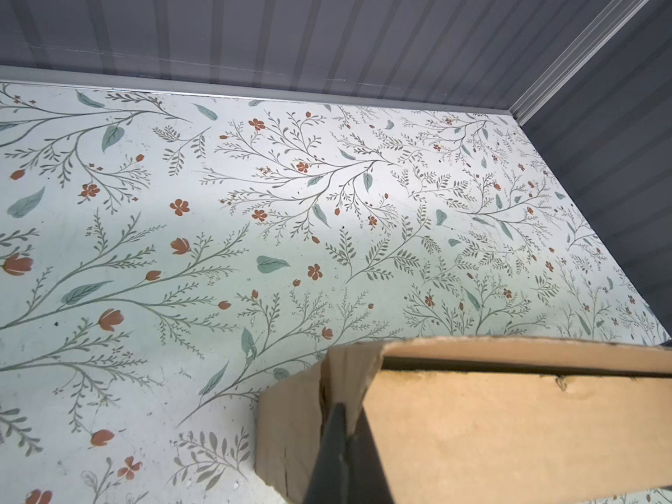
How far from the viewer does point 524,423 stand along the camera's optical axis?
126 mm

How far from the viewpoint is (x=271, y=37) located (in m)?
0.389

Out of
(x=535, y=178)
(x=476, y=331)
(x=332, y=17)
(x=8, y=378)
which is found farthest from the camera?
(x=535, y=178)

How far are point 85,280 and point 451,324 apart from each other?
0.354m

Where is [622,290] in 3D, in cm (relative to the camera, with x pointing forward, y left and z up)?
(52.9, -51.6, -6.4)

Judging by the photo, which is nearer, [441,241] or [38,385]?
[38,385]

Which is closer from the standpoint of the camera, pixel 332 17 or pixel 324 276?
pixel 324 276

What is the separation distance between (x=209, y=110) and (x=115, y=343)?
0.838ft

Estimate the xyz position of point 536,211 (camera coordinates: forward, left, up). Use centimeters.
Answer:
(53.8, -36.4, 6.9)

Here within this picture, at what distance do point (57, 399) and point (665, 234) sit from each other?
895mm

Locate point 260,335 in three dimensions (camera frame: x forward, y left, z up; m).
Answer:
(0.272, 0.066, -0.068)

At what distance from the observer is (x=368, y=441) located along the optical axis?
0.077 metres

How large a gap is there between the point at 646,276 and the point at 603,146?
264 mm

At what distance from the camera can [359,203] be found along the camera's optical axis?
0.386 metres

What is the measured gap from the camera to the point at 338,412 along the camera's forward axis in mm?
87

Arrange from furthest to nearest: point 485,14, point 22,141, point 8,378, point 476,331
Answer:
point 485,14, point 476,331, point 22,141, point 8,378

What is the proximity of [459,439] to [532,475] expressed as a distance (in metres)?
0.036

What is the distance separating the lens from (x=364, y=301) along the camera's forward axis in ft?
1.070

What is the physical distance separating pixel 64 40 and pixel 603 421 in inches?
20.62

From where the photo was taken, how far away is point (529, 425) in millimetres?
127

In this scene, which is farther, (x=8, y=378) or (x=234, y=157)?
(x=234, y=157)

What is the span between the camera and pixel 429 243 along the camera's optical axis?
0.402 metres

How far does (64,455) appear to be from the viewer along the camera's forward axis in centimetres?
19.7
